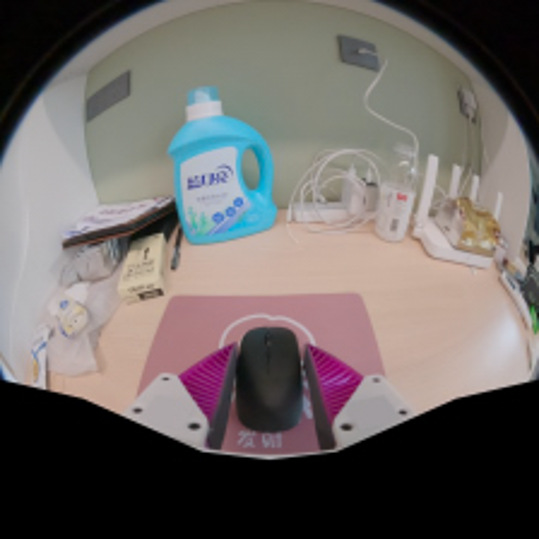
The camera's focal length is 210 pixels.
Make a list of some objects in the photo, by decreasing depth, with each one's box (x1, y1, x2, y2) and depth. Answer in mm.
white coiled cable: [286, 60, 419, 243]; 418 mm
white power strip: [291, 202, 349, 224]; 401 mm
stacked book: [63, 197, 176, 248]; 343 mm
blue detergent bottle: [168, 87, 277, 243]; 325 mm
white wifi router: [411, 154, 503, 270]; 319 mm
clear plastic bottle: [375, 147, 419, 243]; 286 mm
beige small box: [118, 233, 166, 303]; 276 mm
pink mouse pad: [140, 294, 385, 455]; 234 mm

